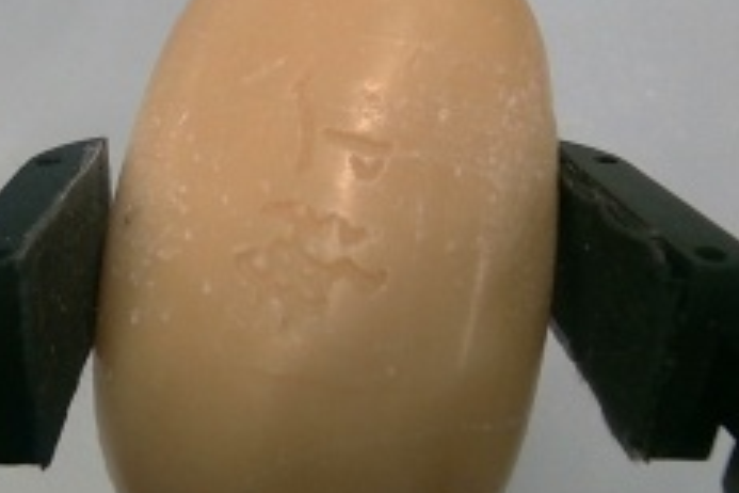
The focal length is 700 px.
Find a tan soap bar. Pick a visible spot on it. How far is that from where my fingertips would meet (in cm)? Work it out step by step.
Where the fingertips would meet: at (306, 175), depth ≈ 10.8 cm
Tan soap bar: at (327, 276), depth ≈ 7.8 cm
Ahead = object depth - fingertip depth = 7.8 - 10.8 = -3.0 cm
Right of the fingertips ≈ 0.1 cm
Down from the fingertips ≈ 1.3 cm
Distance = sqrt(ahead^2 + right^2 + down^2) = sqrt((-3.0)^2 + 0.1^2 + 1.3^2) = 3.3 cm
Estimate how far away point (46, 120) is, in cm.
18.3
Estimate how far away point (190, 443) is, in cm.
8.0
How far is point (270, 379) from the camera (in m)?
0.077
